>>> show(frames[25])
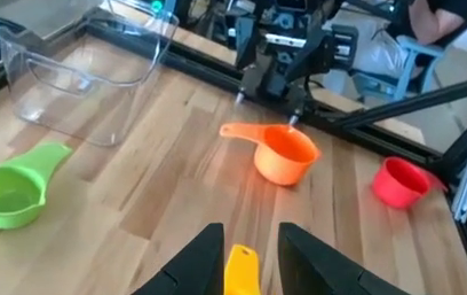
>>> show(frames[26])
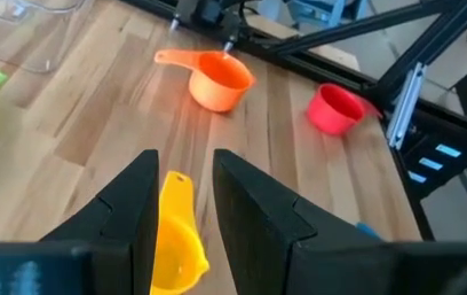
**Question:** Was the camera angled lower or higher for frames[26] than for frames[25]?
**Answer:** lower

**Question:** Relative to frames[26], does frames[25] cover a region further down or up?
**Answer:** up

